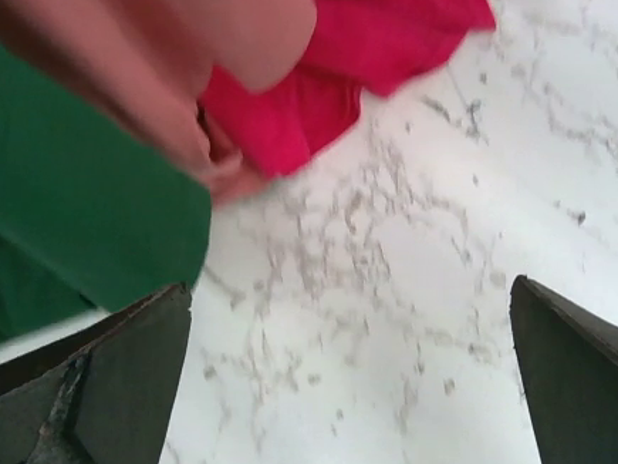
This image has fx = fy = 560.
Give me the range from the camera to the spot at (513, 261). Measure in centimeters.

It's about 43.9cm away.

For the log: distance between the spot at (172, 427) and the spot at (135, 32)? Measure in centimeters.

30.5cm or so.

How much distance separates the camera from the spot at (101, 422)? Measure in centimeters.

It's 10.1cm away.

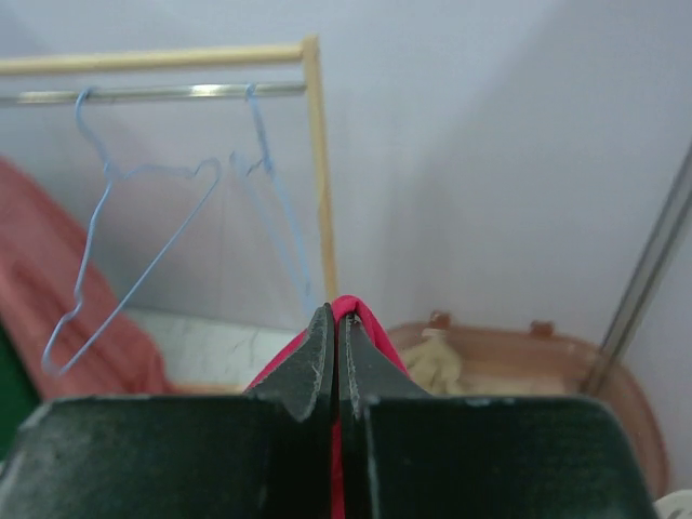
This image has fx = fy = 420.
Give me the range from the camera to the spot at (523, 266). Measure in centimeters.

It's about 68.1cm away.

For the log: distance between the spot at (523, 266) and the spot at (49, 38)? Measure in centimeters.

83.4cm or so.

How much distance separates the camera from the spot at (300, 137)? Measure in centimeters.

It's 65.0cm away.

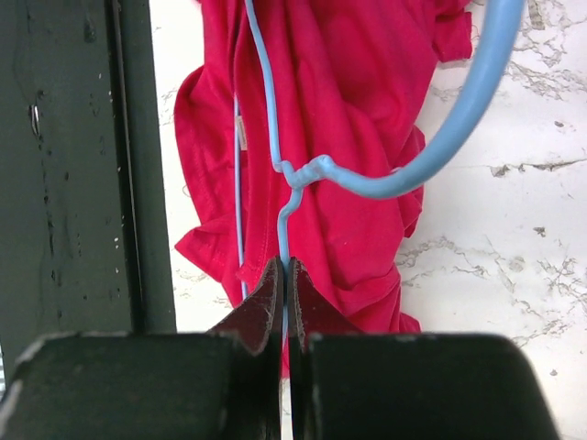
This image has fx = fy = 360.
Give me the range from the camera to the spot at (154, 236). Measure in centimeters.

It's about 29.8cm away.

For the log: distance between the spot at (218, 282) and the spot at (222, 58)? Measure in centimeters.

17.1cm or so.

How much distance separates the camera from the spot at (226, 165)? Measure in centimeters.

It's 27.8cm away.

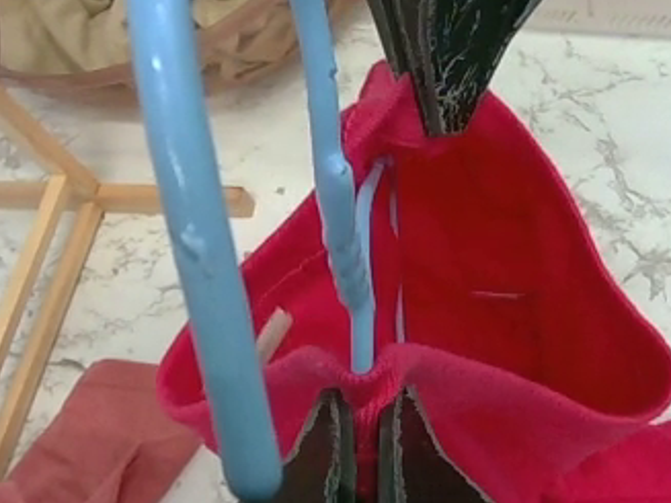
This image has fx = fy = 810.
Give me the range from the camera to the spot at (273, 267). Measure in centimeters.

It's about 20.8cm away.

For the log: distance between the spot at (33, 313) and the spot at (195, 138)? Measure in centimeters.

57.5cm or so.

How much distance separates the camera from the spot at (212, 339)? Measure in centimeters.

It's 8.7cm away.

